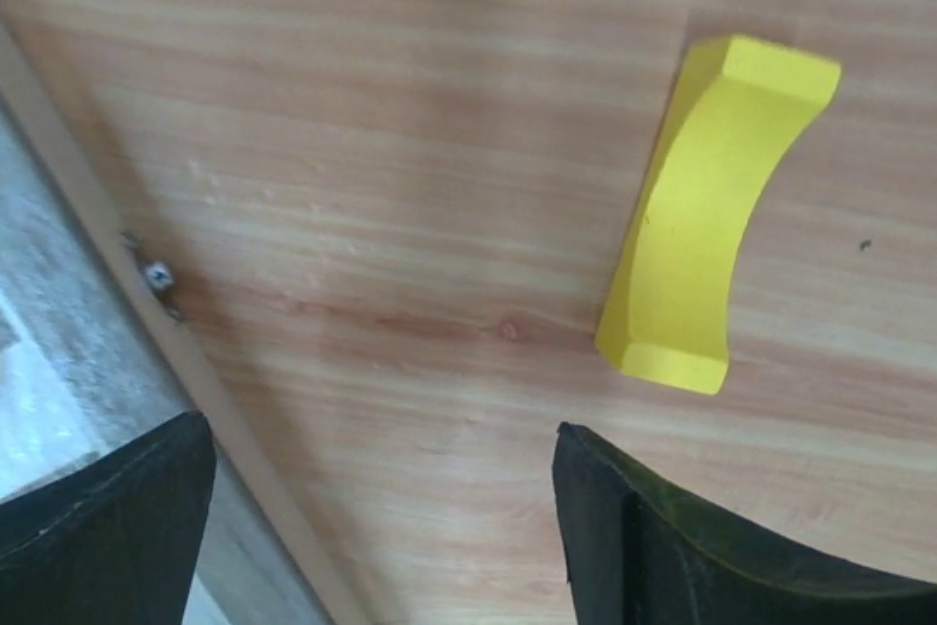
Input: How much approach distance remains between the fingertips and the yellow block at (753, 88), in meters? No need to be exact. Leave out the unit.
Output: 0.06
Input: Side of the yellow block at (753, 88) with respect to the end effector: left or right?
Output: right
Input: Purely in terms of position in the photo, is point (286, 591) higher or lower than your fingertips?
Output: lower
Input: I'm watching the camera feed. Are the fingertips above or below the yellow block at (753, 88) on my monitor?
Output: below
